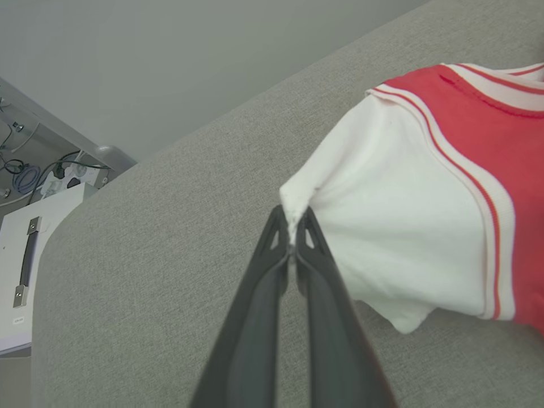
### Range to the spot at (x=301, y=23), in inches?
Roughly 19.1 inches

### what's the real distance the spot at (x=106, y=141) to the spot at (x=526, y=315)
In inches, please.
Roughly 25.8 inches

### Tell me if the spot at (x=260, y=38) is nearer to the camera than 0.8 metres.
Yes

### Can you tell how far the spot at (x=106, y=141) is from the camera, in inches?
Roughly 21.9 inches

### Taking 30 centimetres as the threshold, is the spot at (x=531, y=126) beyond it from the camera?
No

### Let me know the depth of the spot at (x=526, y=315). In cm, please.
Roughly 14.2 centimetres

